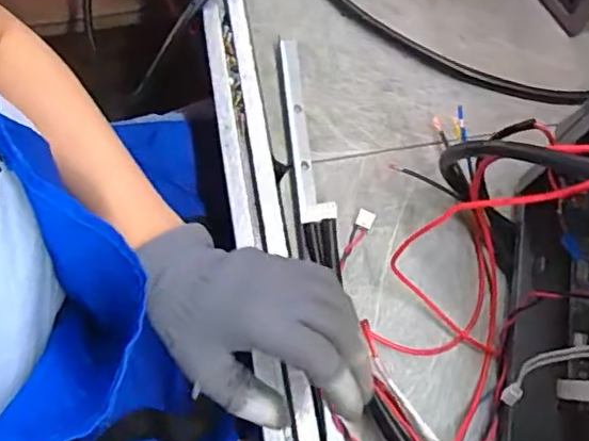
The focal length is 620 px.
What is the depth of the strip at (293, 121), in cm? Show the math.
Edges: (281, 38), (303, 219)
Actual size ≈ 15.7 cm
Size in the image = √((303 - 281)² + (219 - 38)²) = 182 px
Depth = focal length · actual size / size in the image = 620 · 15.7 / 182 = 53.5 cm
